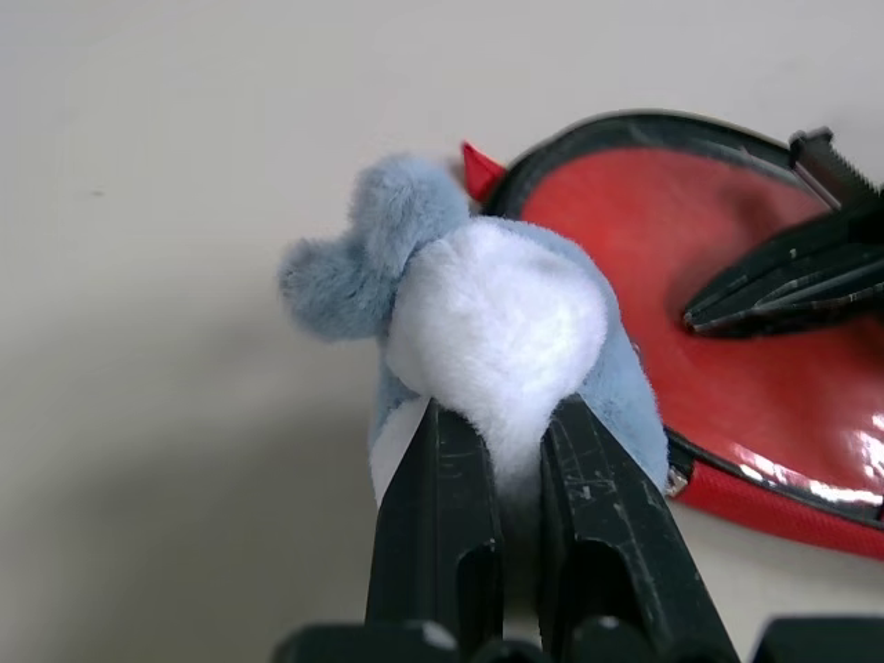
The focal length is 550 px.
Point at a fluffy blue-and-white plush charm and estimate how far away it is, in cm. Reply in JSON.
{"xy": [485, 318], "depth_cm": 7.5}
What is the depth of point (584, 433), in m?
0.072
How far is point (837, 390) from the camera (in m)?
0.173
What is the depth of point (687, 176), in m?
0.228
